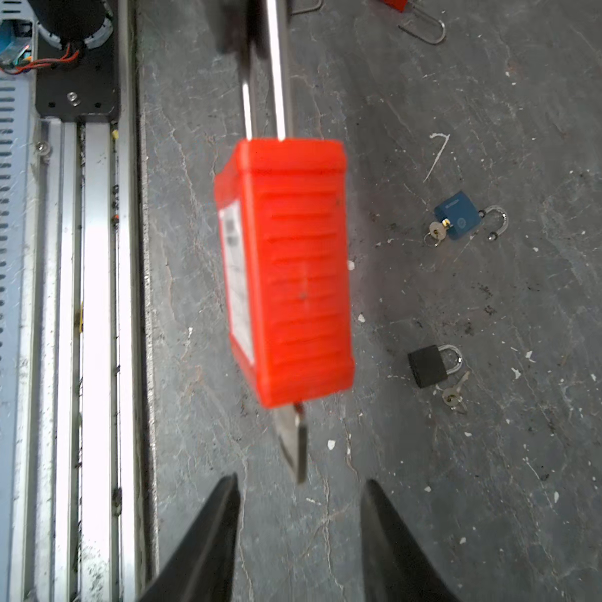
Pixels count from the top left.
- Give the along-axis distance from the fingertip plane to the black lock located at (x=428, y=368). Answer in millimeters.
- Approx. 196 millimeters.
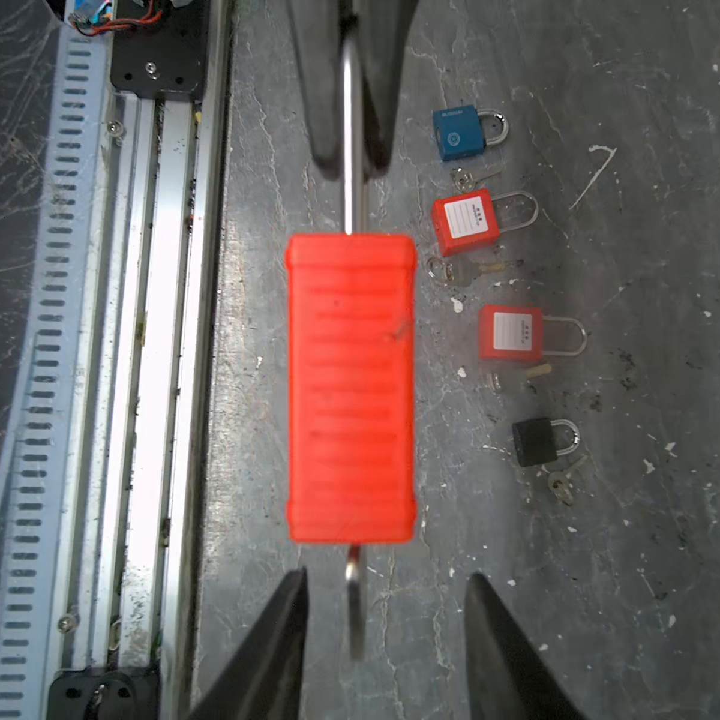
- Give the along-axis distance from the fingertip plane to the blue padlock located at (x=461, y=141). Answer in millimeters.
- Approx. 311 millimeters.
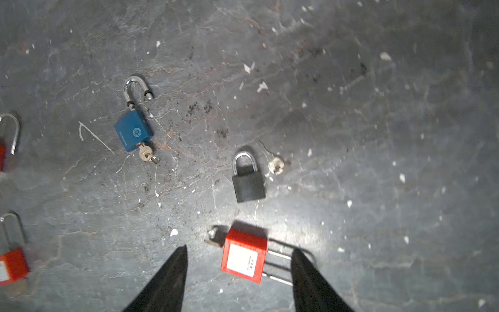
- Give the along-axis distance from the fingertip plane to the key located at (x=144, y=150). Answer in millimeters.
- Approx. 135 millimeters.
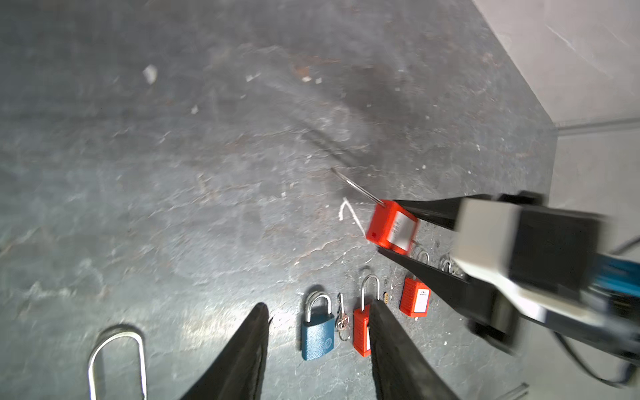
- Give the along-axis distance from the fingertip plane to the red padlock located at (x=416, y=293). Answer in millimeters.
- Approx. 155 millimeters.
